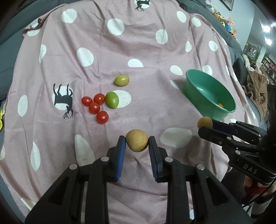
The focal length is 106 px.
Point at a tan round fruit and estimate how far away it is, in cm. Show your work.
Location: (137, 140)
Edges: (133, 129), (141, 151)
Apparent size = sqrt((141 - 133)**2 + (151 - 129)**2) = 23 px
True size ~ 2.6 cm
Depth = focal length * true size / apparent size = 106 * 2.6 / 23 = 12.0 cm
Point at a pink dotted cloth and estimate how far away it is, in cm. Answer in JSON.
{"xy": [146, 51], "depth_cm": 38.7}
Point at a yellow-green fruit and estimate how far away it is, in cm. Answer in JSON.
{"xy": [121, 80], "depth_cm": 31.0}
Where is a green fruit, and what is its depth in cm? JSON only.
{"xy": [112, 99], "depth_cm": 25.1}
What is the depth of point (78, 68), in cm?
26.9
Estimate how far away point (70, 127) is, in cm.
20.9
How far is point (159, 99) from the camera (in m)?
0.30
